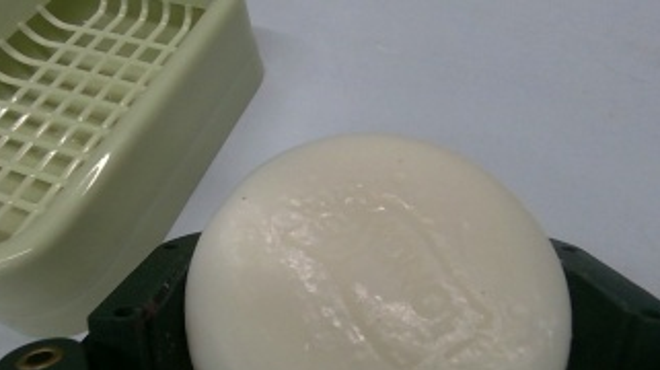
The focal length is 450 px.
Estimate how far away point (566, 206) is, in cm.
13.1
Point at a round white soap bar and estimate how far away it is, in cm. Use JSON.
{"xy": [377, 303], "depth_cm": 6.8}
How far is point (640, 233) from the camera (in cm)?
12.6
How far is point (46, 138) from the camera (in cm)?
13.1
